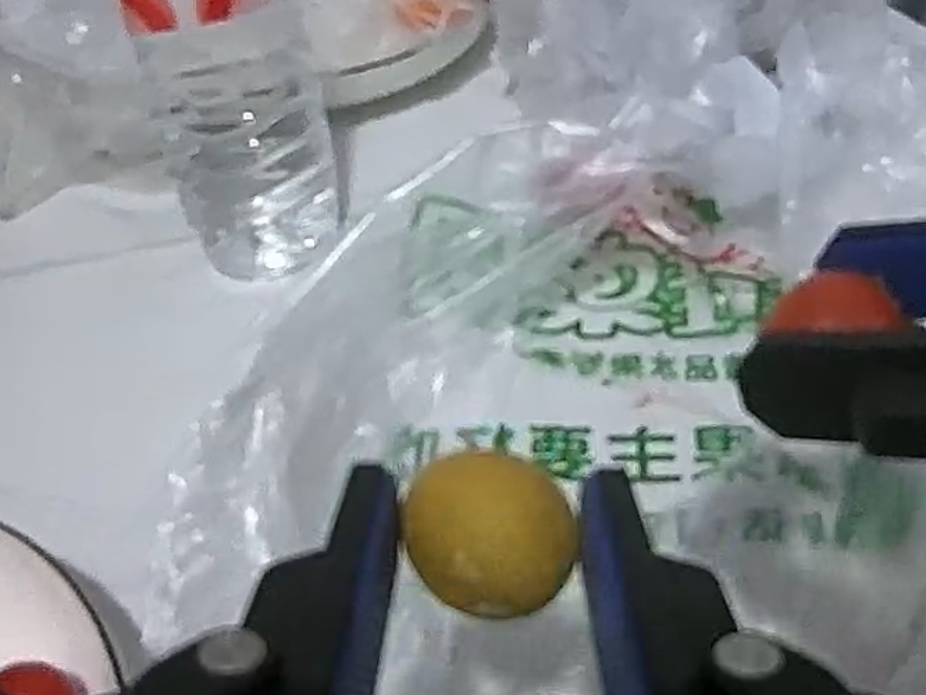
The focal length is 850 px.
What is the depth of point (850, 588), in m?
0.209
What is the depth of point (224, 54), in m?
0.272
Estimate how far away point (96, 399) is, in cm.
28.9
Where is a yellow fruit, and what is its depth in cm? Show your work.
Position in the image: (488, 531)
Edges: (490, 451), (490, 619)
Size in pixels = 619 − 451 = 168 px
True size ≈ 2.4 cm
Depth = focal length × true size ÷ size in pixels = 850 × 2.4 ÷ 168 = 12.1 cm
